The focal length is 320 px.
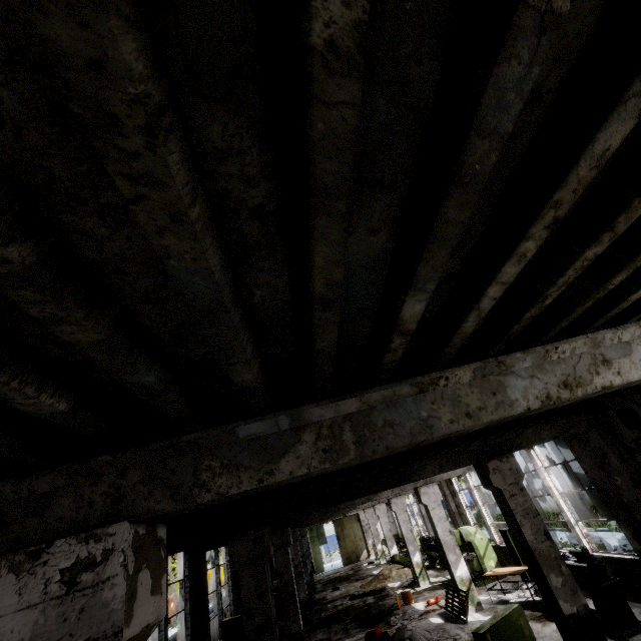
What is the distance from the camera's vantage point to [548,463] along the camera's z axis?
23.8 meters

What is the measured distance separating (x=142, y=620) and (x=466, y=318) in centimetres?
264

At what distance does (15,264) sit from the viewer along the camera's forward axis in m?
0.98

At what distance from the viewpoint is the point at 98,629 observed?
1645 mm

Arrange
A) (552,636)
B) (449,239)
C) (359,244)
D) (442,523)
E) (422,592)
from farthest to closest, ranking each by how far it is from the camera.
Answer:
(422,592) > (442,523) > (552,636) > (359,244) > (449,239)

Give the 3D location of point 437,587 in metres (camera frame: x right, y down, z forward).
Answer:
(5.41, 12.38, 14.87)

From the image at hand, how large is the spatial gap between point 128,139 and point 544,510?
34.2 metres

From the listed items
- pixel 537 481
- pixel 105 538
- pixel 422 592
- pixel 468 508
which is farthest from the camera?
pixel 537 481

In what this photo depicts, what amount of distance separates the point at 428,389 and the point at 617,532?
20.8m

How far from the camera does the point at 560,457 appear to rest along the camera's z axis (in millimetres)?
23031

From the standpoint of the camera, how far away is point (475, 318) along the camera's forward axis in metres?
2.17

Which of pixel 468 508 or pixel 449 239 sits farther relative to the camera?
pixel 468 508

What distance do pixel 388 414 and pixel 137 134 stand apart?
211 cm

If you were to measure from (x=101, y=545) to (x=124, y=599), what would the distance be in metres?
0.32

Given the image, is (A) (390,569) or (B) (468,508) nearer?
(B) (468,508)

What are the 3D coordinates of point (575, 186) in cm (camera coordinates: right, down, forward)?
(106, -55, 133)

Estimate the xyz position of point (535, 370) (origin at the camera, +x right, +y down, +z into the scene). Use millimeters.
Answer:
(1661, 383, 2479)

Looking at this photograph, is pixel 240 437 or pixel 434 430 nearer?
pixel 240 437

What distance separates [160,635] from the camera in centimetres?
839

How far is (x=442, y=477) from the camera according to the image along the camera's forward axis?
42.7 ft

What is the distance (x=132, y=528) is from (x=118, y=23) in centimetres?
235

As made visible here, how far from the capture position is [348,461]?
2.21 metres

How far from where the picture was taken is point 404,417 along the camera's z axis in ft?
7.57
